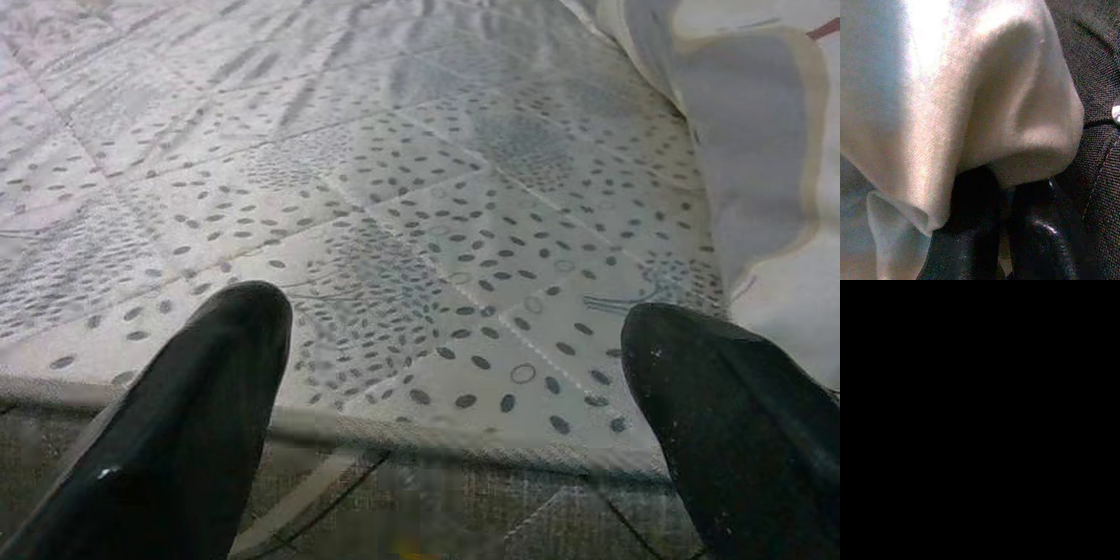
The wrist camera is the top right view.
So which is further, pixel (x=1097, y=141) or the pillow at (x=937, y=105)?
pixel (x=1097, y=141)
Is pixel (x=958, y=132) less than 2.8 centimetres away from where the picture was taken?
no
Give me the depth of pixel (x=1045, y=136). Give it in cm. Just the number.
6.1
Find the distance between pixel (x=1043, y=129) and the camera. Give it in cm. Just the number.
6.1
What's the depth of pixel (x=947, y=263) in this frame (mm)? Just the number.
54
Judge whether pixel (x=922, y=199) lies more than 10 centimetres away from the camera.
no
